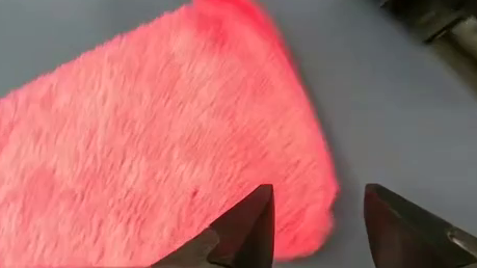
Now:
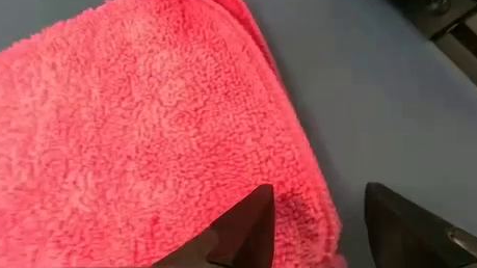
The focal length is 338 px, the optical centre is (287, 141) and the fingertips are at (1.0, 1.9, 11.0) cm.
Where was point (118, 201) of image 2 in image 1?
[166, 179]
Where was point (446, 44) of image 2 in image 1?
[437, 47]
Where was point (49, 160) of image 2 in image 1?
[109, 149]
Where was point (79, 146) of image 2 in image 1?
[133, 138]
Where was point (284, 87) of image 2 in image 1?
[302, 87]
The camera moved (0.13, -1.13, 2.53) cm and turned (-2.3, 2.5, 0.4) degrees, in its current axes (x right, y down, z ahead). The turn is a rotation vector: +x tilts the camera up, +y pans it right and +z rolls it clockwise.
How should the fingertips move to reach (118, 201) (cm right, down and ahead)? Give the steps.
In image 1: (166, 179)
Lens distortion: small
Without the rotation = (166, 179) rotated by (2.3, -2.5, -0.4) degrees = (150, 167)
Shift in y = 167 − 201 = -34 px
Pixels from centre = 167 − 141 = 26 px
Depth = (focal length × move down − pixels from centre × move ahead) ÷ shift = (338 × (-1.13) − 26 × 2.53) ÷ (-34) = (-381.94 − 65.78) ÷ (-34) = -447.72 ÷ (-34) = 13.2 cm
Right of the camera = (x − centre x) × depth ÷ focal length = (118 − 287) × 13.2 ÷ 338 = -6.6 cm
Down from the camera = (y − centre y) × depth ÷ focal length = (201 − 141) × 13.2 ÷ 338 = 2.3 cm
From the fingertips = (right, down, depth) − fingertips = (-6.6, 2.3, 13.2) − (1.0, 1.9, 11.0) = (-7.6, 0.4, 2.2) cm
If I closed now, would that point be between the fingertips? no
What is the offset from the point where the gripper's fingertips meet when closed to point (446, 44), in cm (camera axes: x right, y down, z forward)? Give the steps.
In image 1: (437, 47)
Lens distortion: small
Without the rotation = (437, 47) rotated by (2.3, -2.5, -0.4) degrees = (421, 33)
Shift in x = 421 − 446 = -25 px
Pixels from centre = 421 − 287 = 134 px
Depth = (focal length × move right − pixels from centre × move ahead) ÷ shift = (338 × 0.13 − 134 × 2.53) ÷ (-25) = (43.94 − 339.02) ÷ (-25) = -295.08 ÷ (-25) = 11.8 cm
Right of the camera = (x − centre x) × depth ÷ focal length = (446 − 287) × 11.8 ÷ 338 = 5.6 cm
Down from the camera = (y − centre y) × depth ÷ focal length = (44 − 141) × 11.8 ÷ 338 = -3.4 cm
From the fingertips = (right, down, depth) − fingertips = (5.6, -3.4, 11.8) − (1.0, 1.9, 11.0) = (4.6, -5.3, 0.8) cm
If I closed now, would that point be between the fingertips? no
